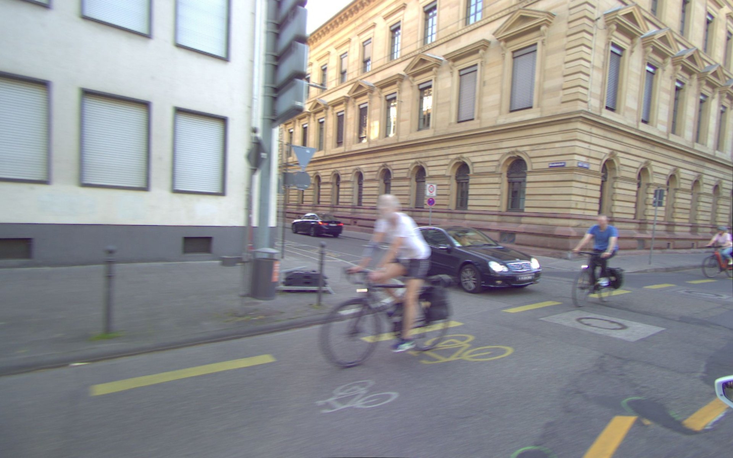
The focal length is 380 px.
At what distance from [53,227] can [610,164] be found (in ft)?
67.2

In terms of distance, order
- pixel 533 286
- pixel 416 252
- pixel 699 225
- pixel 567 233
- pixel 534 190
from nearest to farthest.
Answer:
pixel 416 252, pixel 533 286, pixel 567 233, pixel 534 190, pixel 699 225

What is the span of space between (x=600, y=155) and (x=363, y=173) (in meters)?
15.1

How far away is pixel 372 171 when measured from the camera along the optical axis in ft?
86.9

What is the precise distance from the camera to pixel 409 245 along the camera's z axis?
4.38 meters

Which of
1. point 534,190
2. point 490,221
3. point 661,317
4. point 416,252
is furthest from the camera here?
point 490,221

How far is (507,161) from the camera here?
18.3 m

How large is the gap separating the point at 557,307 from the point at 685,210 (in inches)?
919

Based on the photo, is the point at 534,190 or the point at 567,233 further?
the point at 534,190

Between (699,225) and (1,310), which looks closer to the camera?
(1,310)

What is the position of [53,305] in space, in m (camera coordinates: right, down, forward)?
(-4.75, 1.07, 5.66)

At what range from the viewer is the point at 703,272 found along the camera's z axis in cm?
1346

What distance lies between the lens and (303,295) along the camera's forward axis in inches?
281

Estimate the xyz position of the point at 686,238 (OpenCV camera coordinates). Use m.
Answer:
(18.80, 0.39, 22.29)

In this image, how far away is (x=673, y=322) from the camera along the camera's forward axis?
5.94 meters

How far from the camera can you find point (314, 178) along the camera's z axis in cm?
3418

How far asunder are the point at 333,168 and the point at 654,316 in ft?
86.3

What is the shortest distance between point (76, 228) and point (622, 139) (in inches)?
852

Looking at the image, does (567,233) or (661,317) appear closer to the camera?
(661,317)

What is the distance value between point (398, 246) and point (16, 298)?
6.05 meters

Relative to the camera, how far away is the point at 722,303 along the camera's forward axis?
25.0ft

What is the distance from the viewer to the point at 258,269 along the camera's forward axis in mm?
5570

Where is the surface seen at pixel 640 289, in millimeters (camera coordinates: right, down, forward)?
(6571, 1334, 9095)
